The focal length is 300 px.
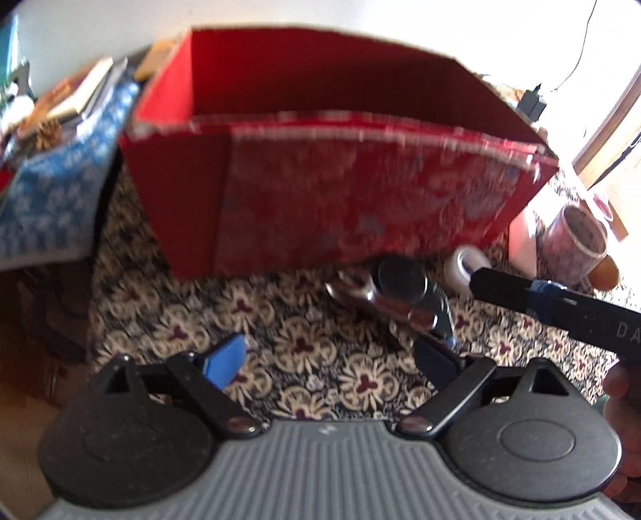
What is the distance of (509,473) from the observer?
4.0 cm

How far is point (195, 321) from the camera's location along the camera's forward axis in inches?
7.74

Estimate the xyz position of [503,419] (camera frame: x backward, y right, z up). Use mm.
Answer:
(-55, 41, -37)

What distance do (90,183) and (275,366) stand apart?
0.29 meters

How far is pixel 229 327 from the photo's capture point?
200 millimetres

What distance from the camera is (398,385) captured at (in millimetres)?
202

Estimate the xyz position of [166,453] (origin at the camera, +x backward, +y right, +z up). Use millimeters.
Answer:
(-45, -33, -39)

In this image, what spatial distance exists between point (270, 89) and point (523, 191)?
269mm

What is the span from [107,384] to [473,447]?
0.320ft

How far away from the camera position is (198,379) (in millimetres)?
79

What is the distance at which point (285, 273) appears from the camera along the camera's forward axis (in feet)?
0.76

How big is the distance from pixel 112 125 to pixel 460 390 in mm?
474

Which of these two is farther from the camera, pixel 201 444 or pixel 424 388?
pixel 424 388

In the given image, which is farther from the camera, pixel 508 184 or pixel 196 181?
pixel 508 184

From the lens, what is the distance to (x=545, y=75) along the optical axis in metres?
0.65

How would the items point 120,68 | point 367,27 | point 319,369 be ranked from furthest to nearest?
point 367,27 > point 120,68 > point 319,369

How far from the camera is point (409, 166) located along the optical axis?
0.16 meters

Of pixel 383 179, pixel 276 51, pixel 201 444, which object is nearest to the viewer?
pixel 201 444

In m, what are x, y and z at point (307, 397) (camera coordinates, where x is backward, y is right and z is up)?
(-0.187, -0.015, -0.089)

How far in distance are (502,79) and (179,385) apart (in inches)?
40.68

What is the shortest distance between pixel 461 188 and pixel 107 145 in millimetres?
404

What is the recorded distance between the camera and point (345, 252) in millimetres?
227

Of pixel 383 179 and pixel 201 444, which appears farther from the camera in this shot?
pixel 383 179
